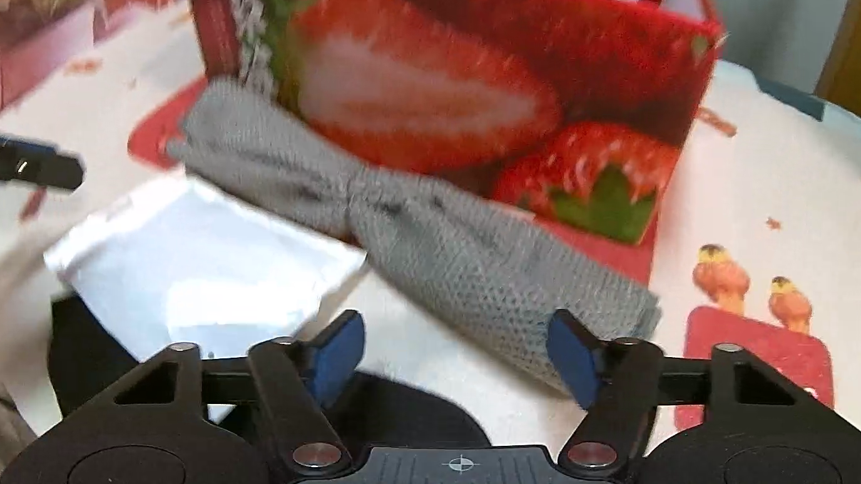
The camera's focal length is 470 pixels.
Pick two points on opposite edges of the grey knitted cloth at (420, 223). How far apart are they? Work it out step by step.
Real size ≈ 5.6 cm
Edges: (386, 280), (445, 182)
Size in pixels = √((445 − 386)² + (280 − 182)²) = 114 px
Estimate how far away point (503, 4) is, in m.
0.185
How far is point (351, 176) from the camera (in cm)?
23.6
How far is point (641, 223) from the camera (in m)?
0.234
